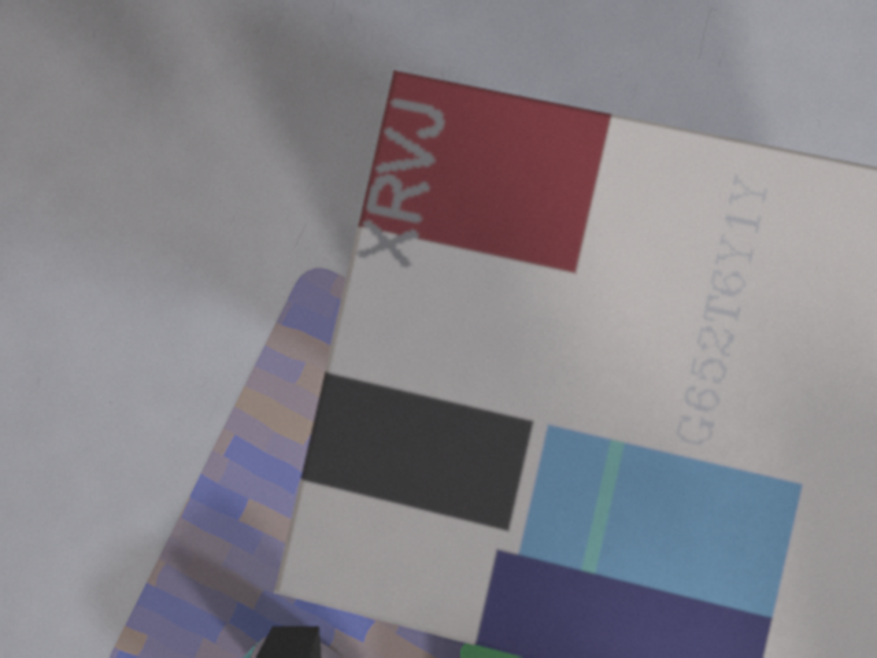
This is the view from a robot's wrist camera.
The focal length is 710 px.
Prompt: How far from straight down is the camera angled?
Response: about 4 degrees

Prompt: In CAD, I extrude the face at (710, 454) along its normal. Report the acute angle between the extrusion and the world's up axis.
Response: about 0 degrees

